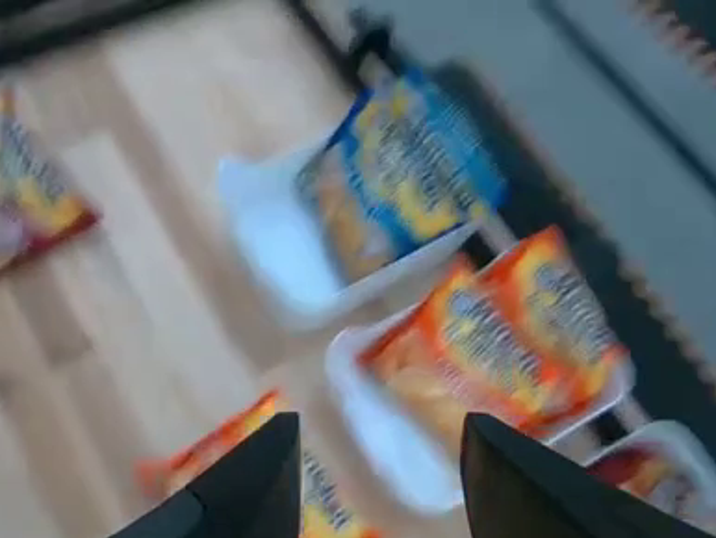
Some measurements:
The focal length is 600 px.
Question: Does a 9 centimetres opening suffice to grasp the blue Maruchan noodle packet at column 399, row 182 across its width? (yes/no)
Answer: No

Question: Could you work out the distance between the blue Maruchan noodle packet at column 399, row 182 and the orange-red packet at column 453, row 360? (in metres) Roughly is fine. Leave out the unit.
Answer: 0.14

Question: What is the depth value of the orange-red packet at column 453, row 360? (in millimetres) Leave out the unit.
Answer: 439

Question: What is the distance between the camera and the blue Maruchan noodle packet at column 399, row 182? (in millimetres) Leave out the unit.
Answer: 465

